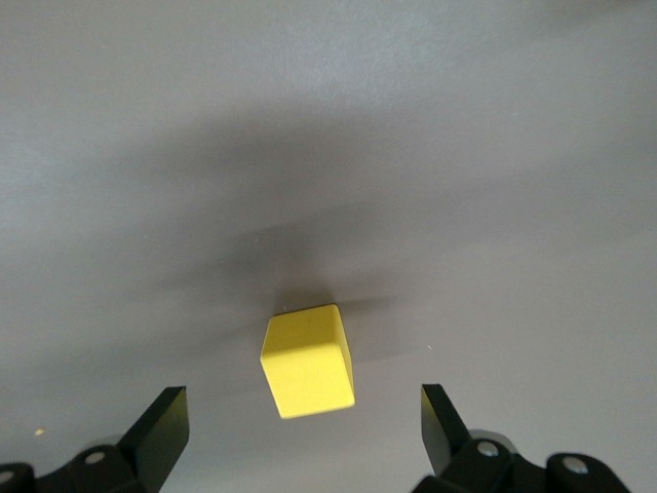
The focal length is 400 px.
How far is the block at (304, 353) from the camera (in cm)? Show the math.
Real size ≈ 6.8 cm
Endpoints: (296, 311), (317, 413)
Size in pixels = √((317 - 296)² + (413 - 311)²) = 104 px
Distance from the camera = focal length × real size / size in pixels = 400 × 6.8 / 104 = 26.2 cm
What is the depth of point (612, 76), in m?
0.231
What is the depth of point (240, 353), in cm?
29.6
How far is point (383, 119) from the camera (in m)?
0.239
